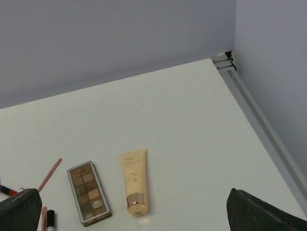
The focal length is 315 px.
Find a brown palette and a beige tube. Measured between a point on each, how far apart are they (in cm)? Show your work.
Brown palette: pixel (88, 193), depth ≈ 54.9 cm
Beige tube: pixel (134, 181), depth ≈ 52.1 cm
Offset across the image ≈ 8.4 cm
Depth offset = 54.9 - 52.1 = 2.8 cm
Total distance = √(offset across the image² + depth offset²) = √(8.4² + 2.8²) = 8.9 cm
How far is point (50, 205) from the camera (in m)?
0.555
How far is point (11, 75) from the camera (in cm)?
76.9
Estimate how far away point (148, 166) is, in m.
0.573
